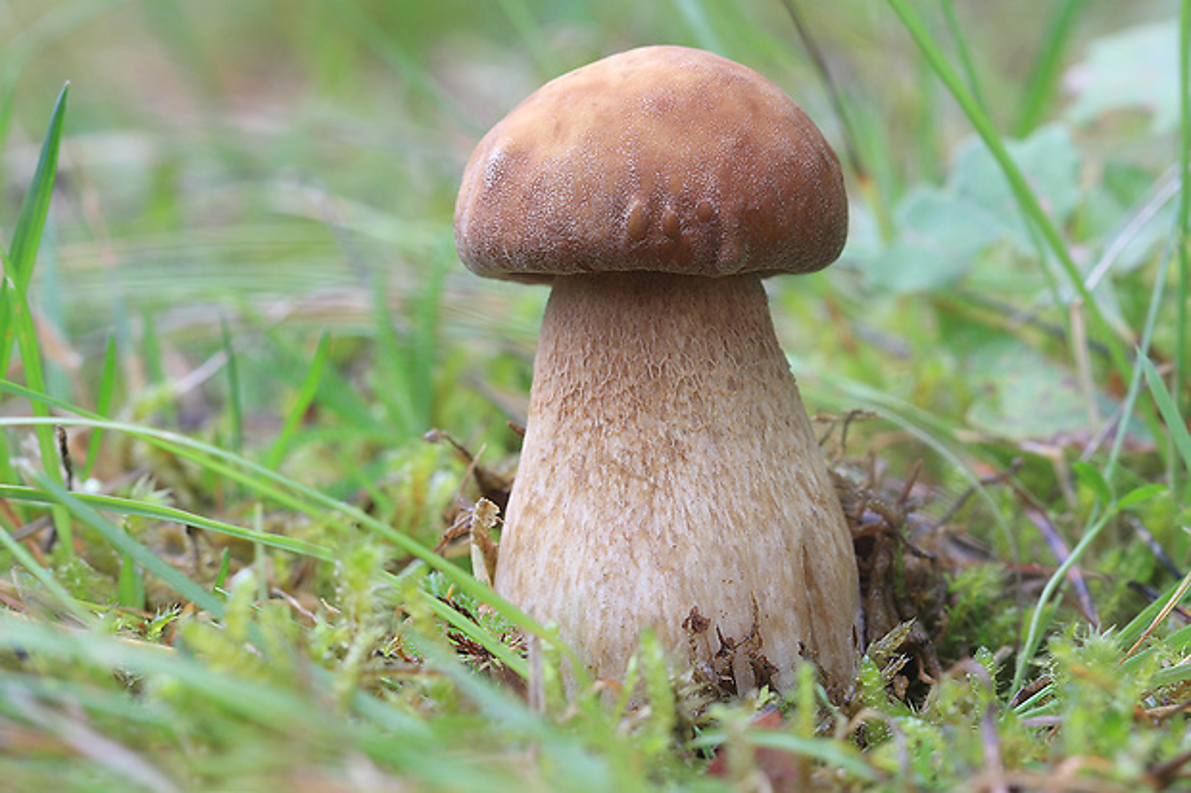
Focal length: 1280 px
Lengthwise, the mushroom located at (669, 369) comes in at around 11.8 cm.
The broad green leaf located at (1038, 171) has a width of 3.5 cm.
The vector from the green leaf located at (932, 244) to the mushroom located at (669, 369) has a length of 13.4 cm.
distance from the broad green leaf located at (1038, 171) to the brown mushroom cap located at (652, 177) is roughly 17.5 cm
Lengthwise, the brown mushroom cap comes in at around 6.6 cm.
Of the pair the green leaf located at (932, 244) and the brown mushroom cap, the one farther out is the green leaf.
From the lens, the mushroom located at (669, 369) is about 25.1 cm away.
